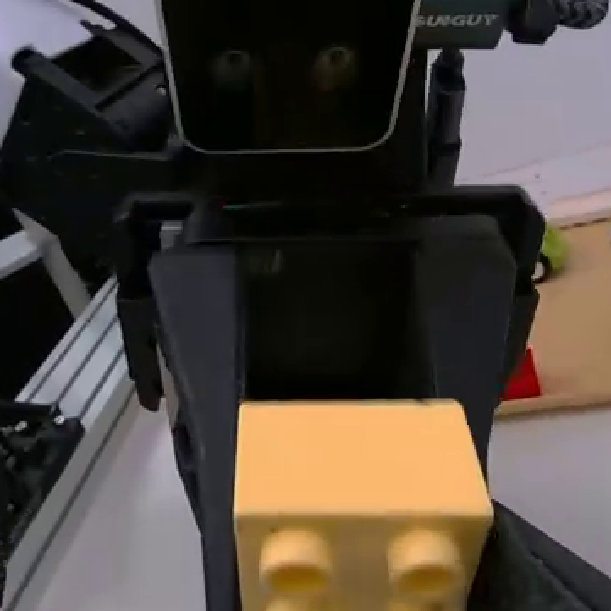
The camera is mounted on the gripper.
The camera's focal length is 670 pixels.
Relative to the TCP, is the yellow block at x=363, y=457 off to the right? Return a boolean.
True
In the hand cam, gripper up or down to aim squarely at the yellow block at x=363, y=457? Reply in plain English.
Direction: up.
